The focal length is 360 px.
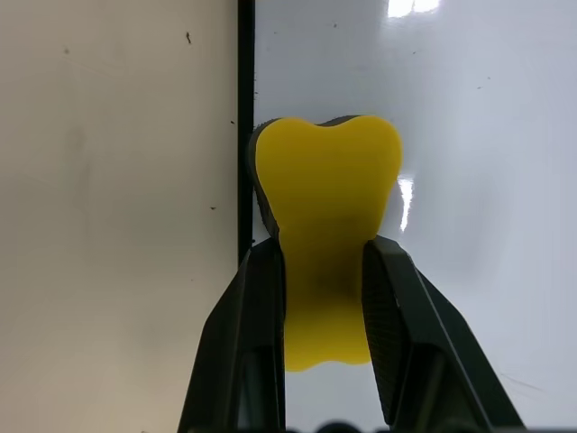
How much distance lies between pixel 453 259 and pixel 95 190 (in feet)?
0.371

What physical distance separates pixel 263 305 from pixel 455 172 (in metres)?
0.074

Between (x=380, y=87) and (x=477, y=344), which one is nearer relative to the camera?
(x=477, y=344)

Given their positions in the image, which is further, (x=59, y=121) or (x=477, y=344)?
(x=59, y=121)

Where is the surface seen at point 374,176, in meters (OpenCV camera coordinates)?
(0.022, -0.010, 0.086)

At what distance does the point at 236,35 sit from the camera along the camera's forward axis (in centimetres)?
9.4

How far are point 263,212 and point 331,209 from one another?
0.069 feet

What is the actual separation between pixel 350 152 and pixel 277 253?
2.9 cm

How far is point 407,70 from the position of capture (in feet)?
0.320

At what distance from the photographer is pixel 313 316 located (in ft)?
0.306

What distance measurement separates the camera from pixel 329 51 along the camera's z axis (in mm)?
95

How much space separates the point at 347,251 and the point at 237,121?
4.8cm

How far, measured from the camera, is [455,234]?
4.42 inches

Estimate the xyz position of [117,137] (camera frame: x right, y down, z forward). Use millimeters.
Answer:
(-48, -23, 101)

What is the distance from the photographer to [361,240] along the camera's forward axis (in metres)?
0.090

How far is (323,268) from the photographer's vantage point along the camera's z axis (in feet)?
0.295

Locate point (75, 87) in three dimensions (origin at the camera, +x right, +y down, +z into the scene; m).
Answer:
(-0.056, -0.035, 0.095)

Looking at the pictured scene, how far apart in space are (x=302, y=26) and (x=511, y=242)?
9.4cm

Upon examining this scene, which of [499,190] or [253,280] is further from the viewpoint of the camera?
[499,190]

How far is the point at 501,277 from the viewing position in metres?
0.119

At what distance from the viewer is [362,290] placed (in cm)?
9.3
